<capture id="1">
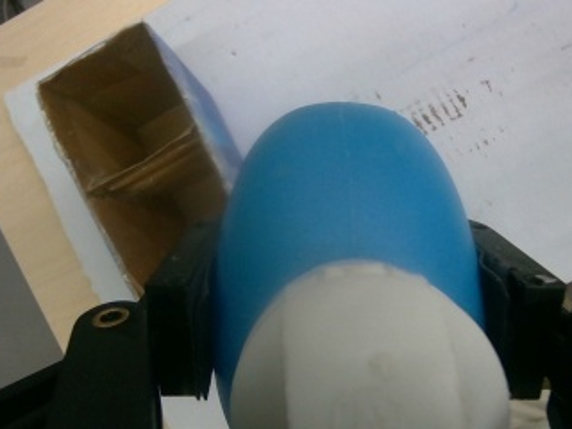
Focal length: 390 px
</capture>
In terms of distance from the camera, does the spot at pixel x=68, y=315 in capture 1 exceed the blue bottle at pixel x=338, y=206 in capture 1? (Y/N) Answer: Y
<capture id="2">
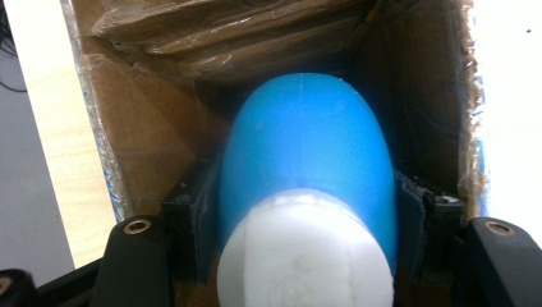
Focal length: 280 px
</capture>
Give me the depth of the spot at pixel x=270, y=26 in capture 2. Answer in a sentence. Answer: The z-distance from the camera to the spot at pixel x=270, y=26 in capture 2 is 111 mm.
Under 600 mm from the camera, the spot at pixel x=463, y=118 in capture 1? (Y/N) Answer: Y
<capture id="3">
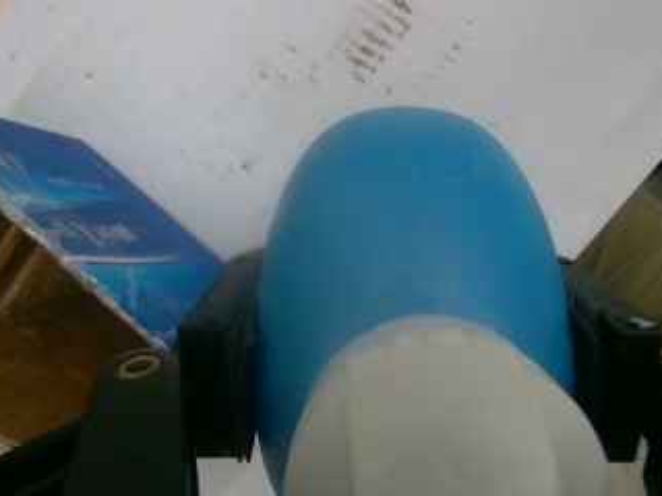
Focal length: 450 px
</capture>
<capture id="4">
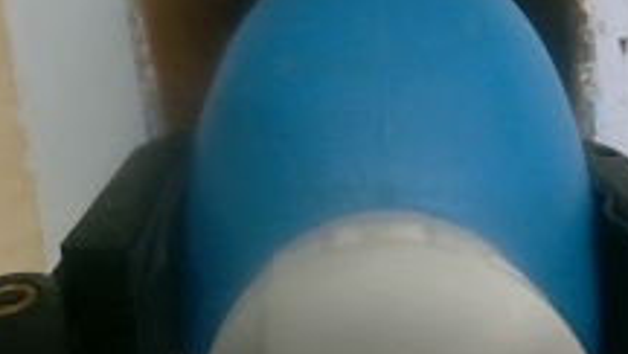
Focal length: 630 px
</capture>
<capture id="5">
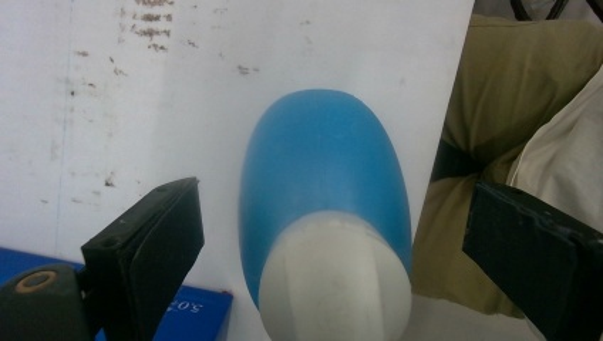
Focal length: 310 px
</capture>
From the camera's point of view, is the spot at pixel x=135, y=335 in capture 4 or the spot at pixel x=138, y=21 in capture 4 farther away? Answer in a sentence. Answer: Comparing how far the spot at pixel x=138, y=21 in capture 4 and the spot at pixel x=135, y=335 in capture 4 are from the camera, the farther is the spot at pixel x=138, y=21 in capture 4.
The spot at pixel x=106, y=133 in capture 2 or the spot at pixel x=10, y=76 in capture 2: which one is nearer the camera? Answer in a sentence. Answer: Of the spot at pixel x=106, y=133 in capture 2 and the spot at pixel x=10, y=76 in capture 2, the camera is closer to the spot at pixel x=106, y=133 in capture 2.
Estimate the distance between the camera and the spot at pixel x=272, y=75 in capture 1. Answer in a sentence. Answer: The distance between the lens and the spot at pixel x=272, y=75 in capture 1 is 451 mm.
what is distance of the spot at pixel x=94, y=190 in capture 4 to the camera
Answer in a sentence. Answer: The depth of the spot at pixel x=94, y=190 in capture 4 is 334 mm.
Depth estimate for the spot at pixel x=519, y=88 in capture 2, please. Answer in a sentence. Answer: The distance between the camera and the spot at pixel x=519, y=88 in capture 2 comes out to 216 mm.
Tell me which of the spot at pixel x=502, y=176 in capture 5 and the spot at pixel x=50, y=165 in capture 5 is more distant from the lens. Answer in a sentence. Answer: Comparing the spot at pixel x=50, y=165 in capture 5 and the spot at pixel x=502, y=176 in capture 5, the more distant object is the spot at pixel x=502, y=176 in capture 5.
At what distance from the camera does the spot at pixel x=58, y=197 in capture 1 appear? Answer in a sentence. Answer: The spot at pixel x=58, y=197 in capture 1 has a depth from the camera of 479 mm.
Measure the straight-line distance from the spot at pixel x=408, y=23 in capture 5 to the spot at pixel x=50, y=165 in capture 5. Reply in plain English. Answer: Straight-line distance, the spot at pixel x=408, y=23 in capture 5 to the spot at pixel x=50, y=165 in capture 5: 309 mm.
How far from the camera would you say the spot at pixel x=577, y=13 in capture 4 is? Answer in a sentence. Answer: The distance between the lens and the spot at pixel x=577, y=13 in capture 4 is 137 mm.
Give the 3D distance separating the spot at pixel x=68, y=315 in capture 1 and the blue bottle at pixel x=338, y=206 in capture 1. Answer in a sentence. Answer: From the spot at pixel x=68, y=315 in capture 1 to the blue bottle at pixel x=338, y=206 in capture 1 it is 520 mm.
